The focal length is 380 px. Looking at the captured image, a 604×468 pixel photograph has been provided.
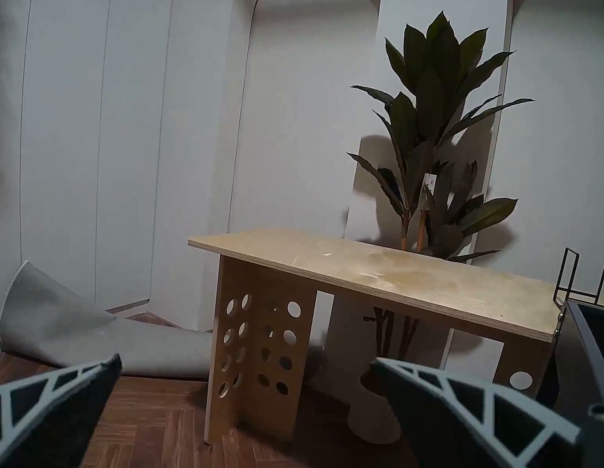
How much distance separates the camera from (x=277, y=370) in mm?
1346

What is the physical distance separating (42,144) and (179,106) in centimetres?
77.8

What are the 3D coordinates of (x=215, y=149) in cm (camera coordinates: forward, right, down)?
(199.2, -45.2, -45.4)

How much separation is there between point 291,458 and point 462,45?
1.47m

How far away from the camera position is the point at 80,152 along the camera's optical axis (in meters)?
1.72

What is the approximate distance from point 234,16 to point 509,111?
54.35 inches

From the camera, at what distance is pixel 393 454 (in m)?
1.37

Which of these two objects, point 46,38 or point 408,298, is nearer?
point 408,298

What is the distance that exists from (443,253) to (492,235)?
348mm

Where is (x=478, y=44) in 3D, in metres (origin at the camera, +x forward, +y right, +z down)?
(1.140, 0.538, -0.574)

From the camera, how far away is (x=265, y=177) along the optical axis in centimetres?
206.5

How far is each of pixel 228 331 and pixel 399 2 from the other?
4.668 feet

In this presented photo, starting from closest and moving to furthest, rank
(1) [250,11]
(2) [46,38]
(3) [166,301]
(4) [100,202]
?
(2) [46,38], (4) [100,202], (1) [250,11], (3) [166,301]

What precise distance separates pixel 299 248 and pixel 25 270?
129.2cm

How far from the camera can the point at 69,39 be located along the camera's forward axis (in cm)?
155.8

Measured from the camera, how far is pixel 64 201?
169.0 cm

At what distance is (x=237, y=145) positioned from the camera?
214.0 cm

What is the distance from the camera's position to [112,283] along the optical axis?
203.6 cm

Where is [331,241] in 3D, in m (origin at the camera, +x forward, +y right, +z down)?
(1.400, 0.111, 0.025)

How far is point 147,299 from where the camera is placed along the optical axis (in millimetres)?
2302

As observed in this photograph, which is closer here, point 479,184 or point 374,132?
point 479,184

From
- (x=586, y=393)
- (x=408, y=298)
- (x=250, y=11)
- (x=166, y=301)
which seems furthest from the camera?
(x=166, y=301)
